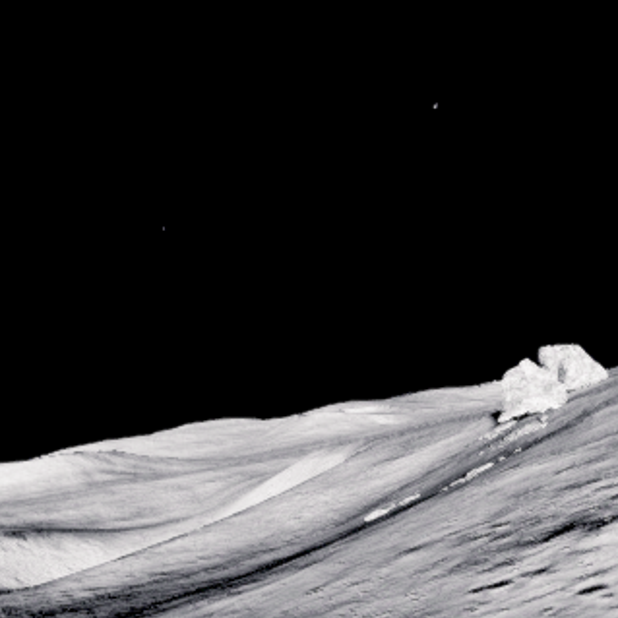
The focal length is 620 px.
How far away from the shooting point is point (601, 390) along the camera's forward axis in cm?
5716

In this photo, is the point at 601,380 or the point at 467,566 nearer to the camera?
the point at 467,566

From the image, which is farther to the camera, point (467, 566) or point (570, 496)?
point (570, 496)

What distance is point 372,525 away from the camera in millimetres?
35891

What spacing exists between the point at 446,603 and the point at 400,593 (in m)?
2.84

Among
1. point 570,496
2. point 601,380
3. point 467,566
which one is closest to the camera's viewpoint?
point 467,566

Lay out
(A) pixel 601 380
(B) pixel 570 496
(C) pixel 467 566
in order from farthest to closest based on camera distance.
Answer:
(A) pixel 601 380 > (B) pixel 570 496 > (C) pixel 467 566

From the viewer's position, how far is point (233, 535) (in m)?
65.6

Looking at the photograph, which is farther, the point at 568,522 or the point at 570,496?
the point at 570,496

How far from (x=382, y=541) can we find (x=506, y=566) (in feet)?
35.7

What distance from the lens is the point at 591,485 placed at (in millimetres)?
23149

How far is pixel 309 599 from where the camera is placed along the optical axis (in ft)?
78.0

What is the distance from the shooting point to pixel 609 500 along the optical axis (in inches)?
811

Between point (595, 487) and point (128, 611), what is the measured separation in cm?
3121

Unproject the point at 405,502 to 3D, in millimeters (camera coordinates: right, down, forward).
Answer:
(7082, 14202, 42552)

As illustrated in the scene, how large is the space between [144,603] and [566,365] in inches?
1981

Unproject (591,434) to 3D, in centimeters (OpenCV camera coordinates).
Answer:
(1606, 728, 3241)

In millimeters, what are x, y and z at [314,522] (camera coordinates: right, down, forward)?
(821, 21529, 59708)

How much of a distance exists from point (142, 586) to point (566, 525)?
43.4 m

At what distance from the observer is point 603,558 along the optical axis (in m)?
16.1

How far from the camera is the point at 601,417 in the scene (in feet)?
126

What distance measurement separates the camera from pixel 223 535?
219ft

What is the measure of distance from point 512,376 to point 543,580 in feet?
158
